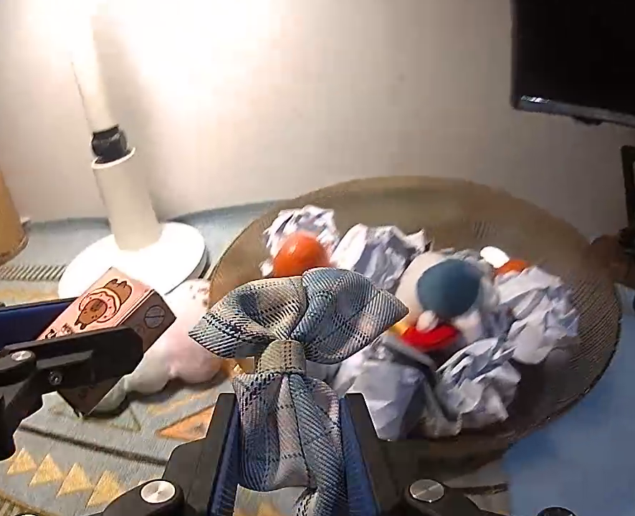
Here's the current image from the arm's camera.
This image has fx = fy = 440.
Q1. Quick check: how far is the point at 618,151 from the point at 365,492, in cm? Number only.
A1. 45.1

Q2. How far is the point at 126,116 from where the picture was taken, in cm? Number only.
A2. 43.9

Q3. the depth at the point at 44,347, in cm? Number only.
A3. 12.2

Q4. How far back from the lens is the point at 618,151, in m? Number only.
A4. 0.372

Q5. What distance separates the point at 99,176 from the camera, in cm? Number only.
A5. 38.9

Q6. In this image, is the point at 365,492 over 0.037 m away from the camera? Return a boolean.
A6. true

